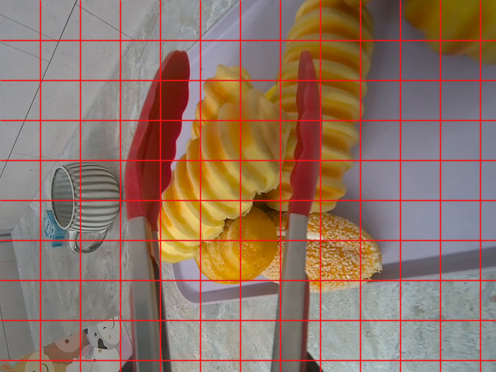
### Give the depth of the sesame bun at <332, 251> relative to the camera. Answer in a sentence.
The distance between the lens and the sesame bun at <332, 251> is 18.1 cm.

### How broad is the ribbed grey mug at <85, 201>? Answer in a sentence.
The real-world width of the ribbed grey mug at <85, 201> is close to 10.9 cm.

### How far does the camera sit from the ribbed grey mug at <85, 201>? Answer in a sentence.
The picture puts the ribbed grey mug at <85, 201> at a depth of 35.6 cm.

